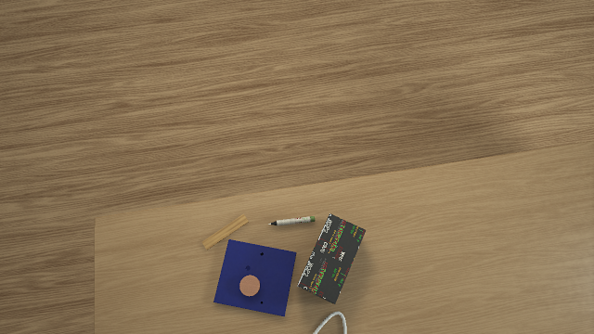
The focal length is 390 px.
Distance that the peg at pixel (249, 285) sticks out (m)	0.011
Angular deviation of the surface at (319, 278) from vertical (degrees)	90
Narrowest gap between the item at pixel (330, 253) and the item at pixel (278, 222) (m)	0.019
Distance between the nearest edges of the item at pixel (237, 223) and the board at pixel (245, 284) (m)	0.008
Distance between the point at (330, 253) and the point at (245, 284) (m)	0.160
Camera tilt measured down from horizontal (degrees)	72
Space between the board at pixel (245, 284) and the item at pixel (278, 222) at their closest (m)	0.041
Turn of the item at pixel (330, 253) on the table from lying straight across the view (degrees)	65
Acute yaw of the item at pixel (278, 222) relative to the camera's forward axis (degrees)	83
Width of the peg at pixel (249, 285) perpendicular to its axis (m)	0.035
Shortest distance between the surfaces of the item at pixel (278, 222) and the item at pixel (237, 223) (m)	0.038
